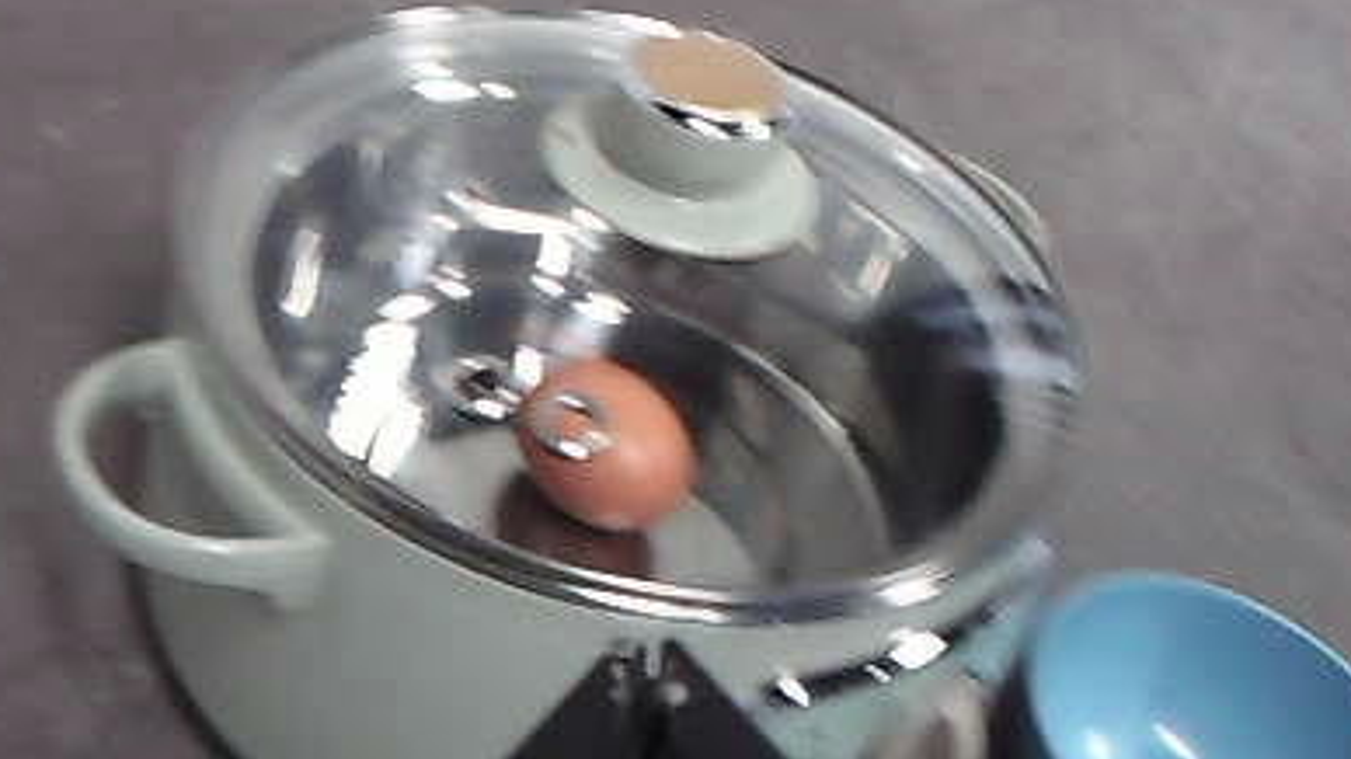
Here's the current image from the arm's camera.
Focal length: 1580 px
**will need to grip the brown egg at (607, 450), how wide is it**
2 inches

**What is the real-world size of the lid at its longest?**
Probably 9 inches.

